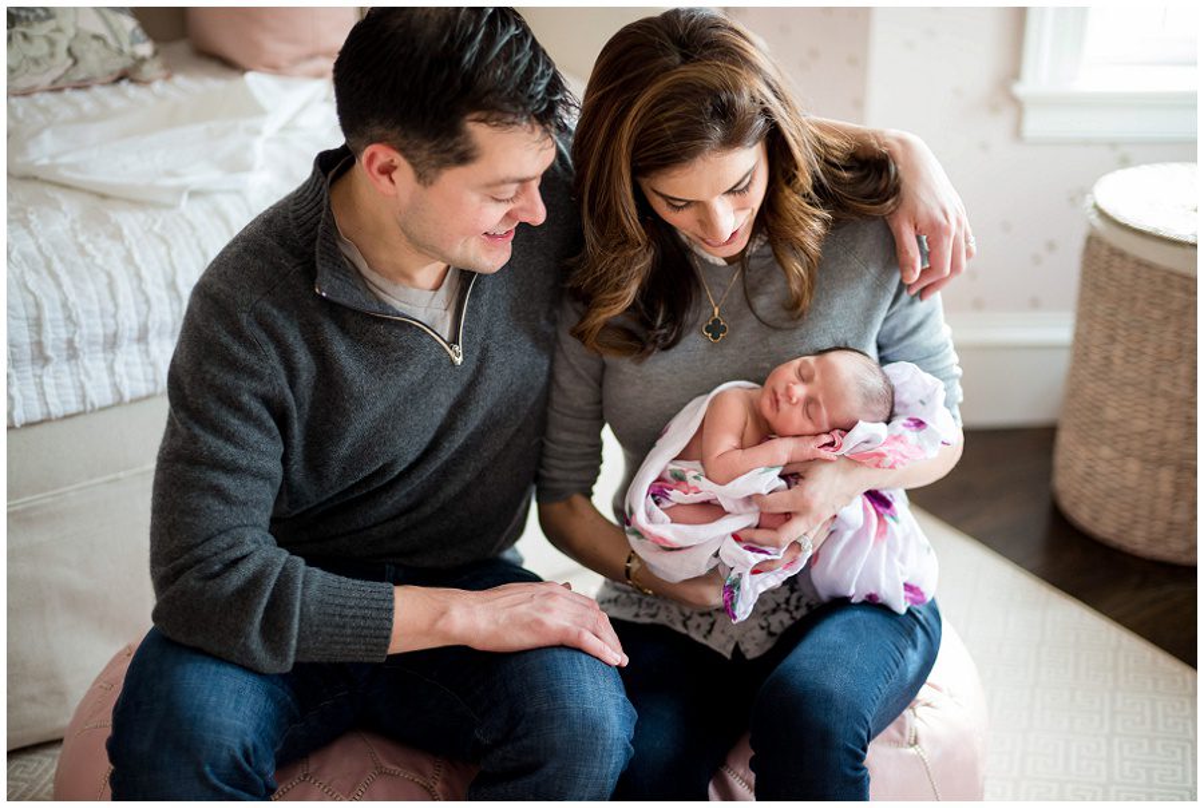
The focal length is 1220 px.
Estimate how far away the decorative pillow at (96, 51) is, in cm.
246.3
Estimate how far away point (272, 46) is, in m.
2.623
